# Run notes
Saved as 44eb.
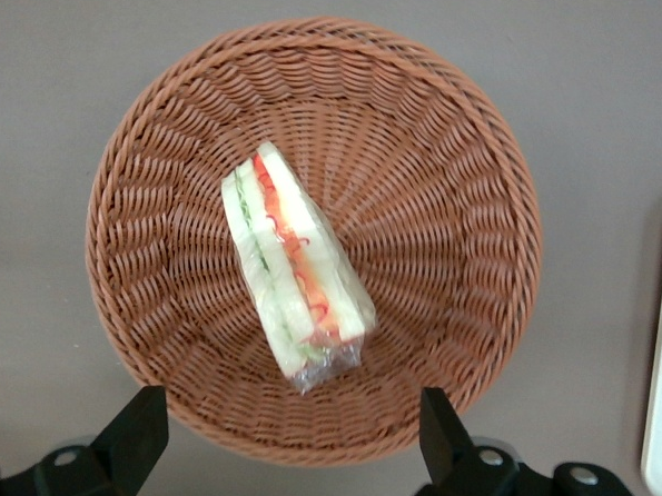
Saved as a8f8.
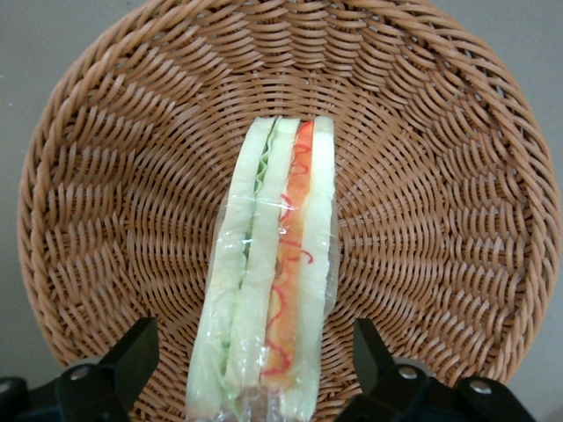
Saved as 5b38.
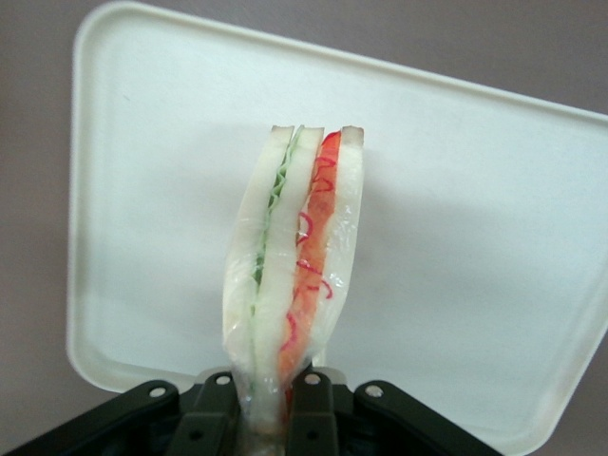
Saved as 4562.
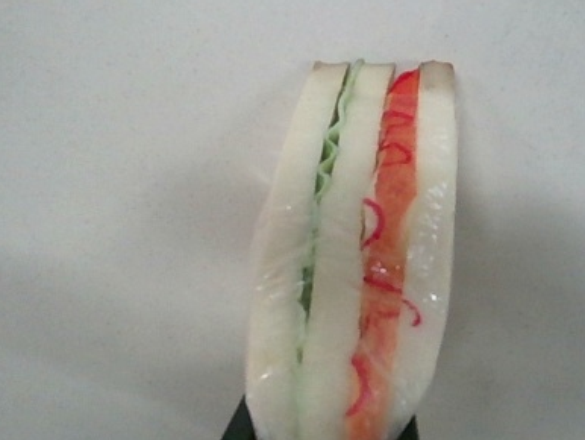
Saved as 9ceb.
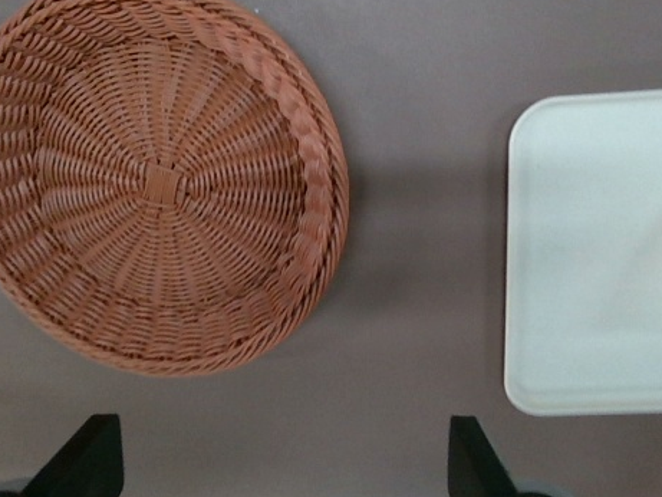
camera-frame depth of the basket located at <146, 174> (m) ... 0.44
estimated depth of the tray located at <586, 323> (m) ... 0.46
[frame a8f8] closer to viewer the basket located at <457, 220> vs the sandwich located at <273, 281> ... sandwich
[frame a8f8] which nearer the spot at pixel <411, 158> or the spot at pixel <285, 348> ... spot at pixel <285, 348>
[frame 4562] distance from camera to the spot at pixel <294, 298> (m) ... 0.13
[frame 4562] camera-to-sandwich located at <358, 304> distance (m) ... 0.13
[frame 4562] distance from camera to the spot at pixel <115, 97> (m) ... 0.21
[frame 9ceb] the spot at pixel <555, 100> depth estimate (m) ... 0.41
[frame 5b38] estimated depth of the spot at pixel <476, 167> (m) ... 0.24
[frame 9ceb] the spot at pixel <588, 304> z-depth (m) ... 0.46
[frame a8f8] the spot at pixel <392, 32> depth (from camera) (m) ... 0.17
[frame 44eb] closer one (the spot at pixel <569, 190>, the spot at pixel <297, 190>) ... spot at pixel <297, 190>
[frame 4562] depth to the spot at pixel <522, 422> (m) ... 0.21
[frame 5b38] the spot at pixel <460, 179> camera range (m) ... 0.24
